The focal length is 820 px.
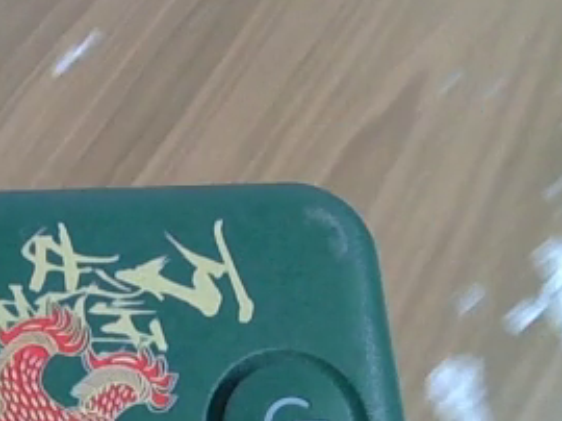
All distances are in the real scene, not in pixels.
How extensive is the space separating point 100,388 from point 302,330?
0.021 metres

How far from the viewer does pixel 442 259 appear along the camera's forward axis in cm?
27.9

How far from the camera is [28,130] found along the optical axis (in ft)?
0.913

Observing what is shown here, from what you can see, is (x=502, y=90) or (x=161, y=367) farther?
(x=502, y=90)

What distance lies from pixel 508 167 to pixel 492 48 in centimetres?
4.8

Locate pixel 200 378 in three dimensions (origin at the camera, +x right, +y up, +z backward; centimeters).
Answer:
(-0.8, -1.6, -8.0)

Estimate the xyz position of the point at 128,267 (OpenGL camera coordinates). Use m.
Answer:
(-0.016, -0.006, -0.083)

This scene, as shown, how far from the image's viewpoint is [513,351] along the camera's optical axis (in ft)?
0.885

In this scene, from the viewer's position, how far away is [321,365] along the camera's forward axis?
0.082 m

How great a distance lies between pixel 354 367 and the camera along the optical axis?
83 millimetres

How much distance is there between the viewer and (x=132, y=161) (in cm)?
27.9

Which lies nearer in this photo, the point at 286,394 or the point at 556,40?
the point at 286,394

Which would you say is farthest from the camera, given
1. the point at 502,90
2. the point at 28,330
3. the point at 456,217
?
the point at 502,90

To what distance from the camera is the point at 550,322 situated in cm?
27.5

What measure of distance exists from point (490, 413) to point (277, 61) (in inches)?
5.45

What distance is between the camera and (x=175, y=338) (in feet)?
0.265

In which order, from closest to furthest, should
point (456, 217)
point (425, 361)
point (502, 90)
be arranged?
point (425, 361) < point (456, 217) < point (502, 90)

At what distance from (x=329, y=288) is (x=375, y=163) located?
20.8 centimetres

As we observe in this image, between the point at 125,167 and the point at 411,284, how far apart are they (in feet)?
0.333

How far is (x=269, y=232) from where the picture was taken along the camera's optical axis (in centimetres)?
8.7

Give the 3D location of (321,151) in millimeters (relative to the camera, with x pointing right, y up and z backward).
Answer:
(13, 20, -290)

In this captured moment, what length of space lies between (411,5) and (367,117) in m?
0.052
